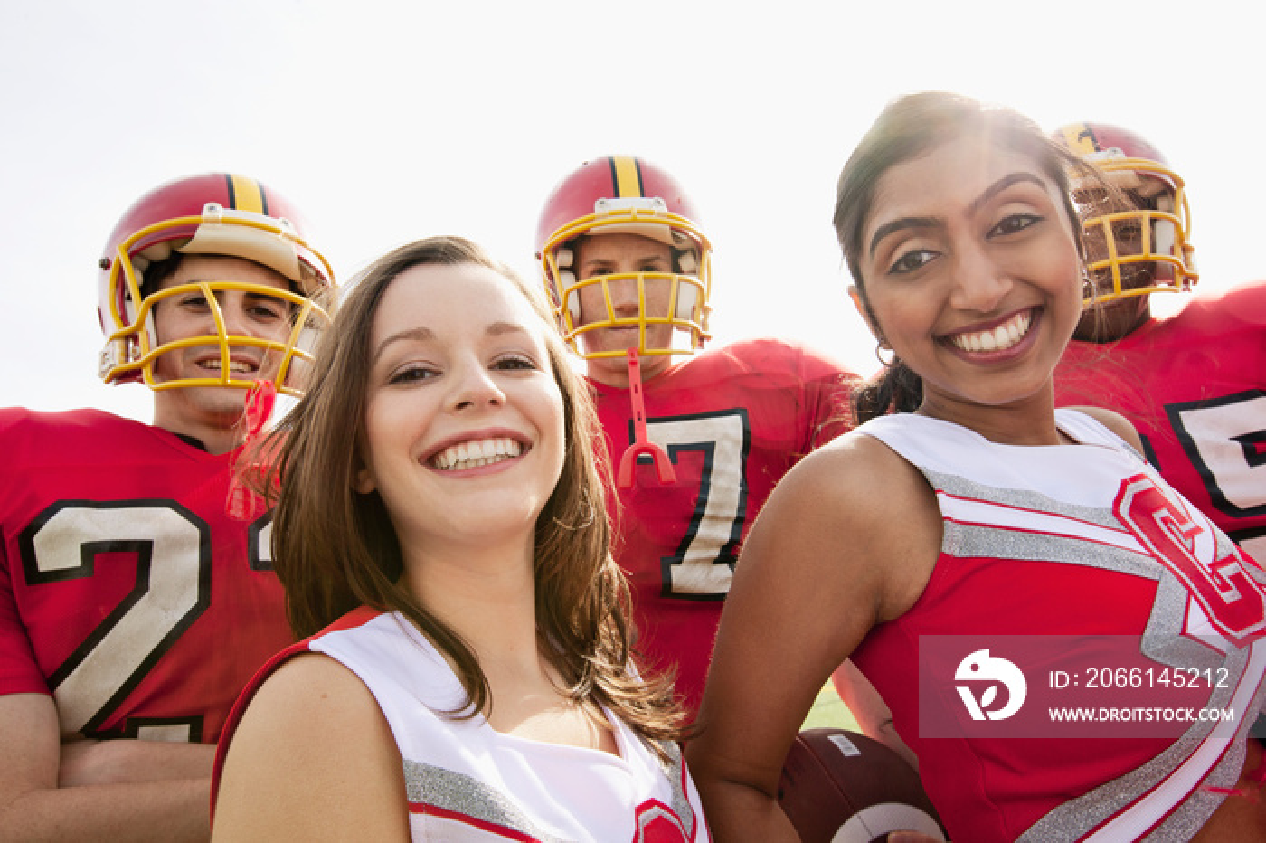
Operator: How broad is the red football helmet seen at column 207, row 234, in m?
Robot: 0.25
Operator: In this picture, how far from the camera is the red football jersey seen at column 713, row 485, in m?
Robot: 1.24
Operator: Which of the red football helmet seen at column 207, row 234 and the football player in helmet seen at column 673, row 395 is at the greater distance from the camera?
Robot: football player in helmet
